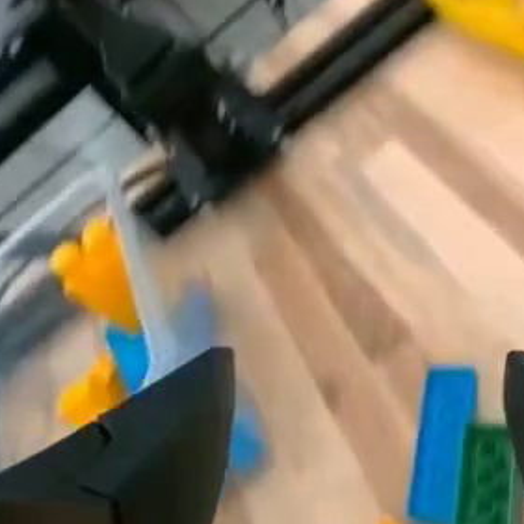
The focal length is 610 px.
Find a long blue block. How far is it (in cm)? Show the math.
Position in the image: (452, 379)
Endpoints: (416, 441), (462, 447)
Size in the image = √((462 - 416)² + (447 - 441)²) = 46 px
Actual size ≈ 2.9 cm
Distance from the camera = focal length · actual size / size in the image = 610 · 2.9 / 46 = 38.5 cm
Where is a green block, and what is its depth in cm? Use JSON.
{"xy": [485, 519], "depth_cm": 32.7}
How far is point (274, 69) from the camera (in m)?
0.727
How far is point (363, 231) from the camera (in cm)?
51.6
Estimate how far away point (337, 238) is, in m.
0.527
